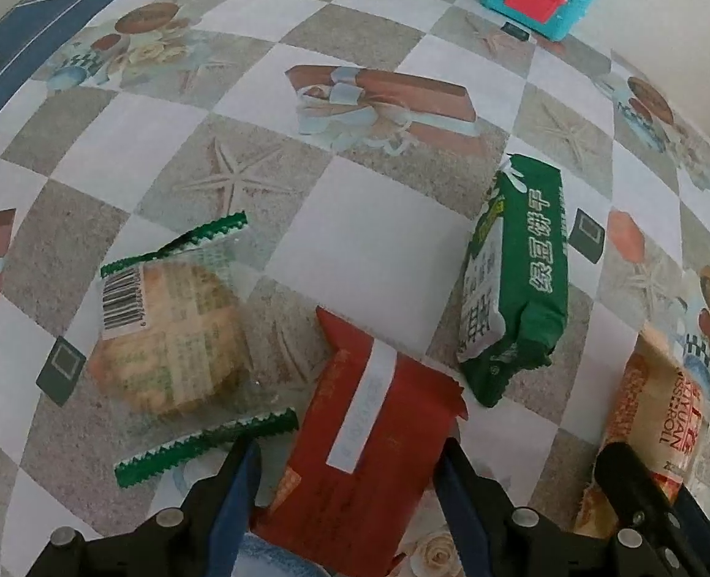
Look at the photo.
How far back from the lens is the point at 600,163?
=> It's about 0.18 meters away.
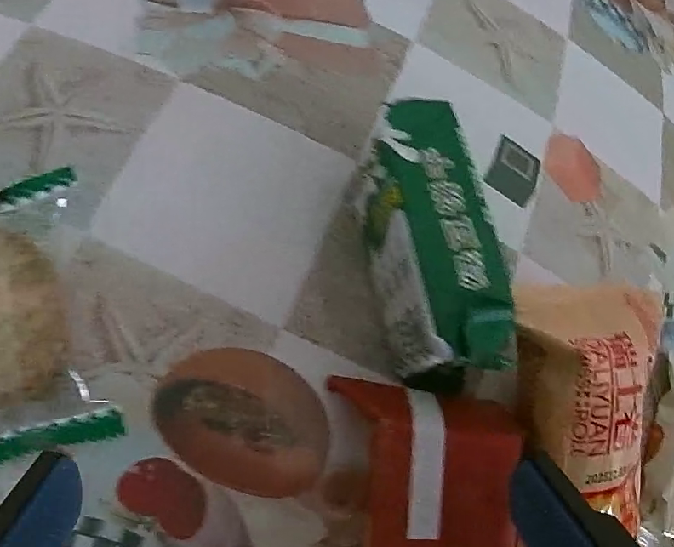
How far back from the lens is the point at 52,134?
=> It's about 0.15 meters away.
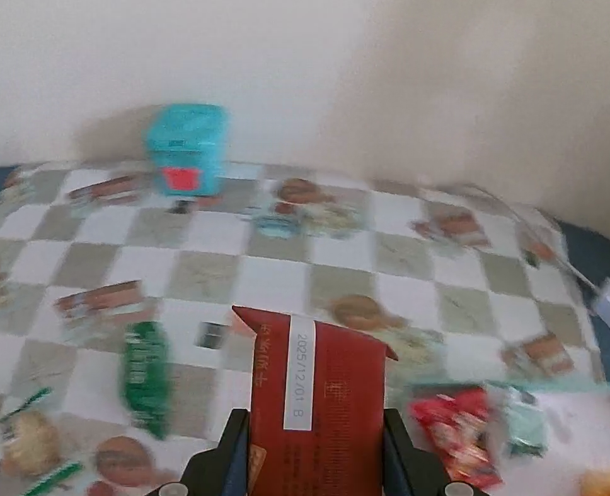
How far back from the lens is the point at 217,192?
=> It's about 0.45 meters away.
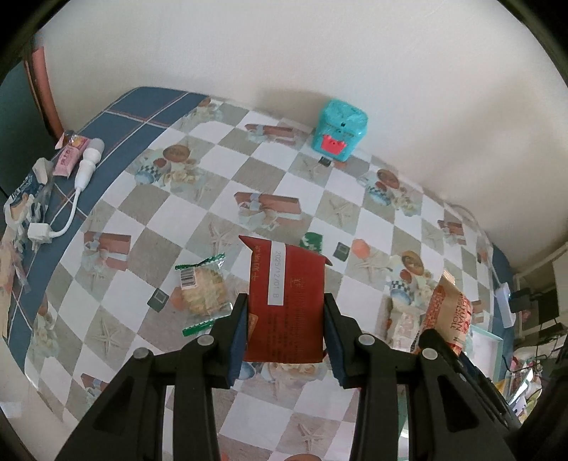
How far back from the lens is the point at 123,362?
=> It's about 0.17 meters away.
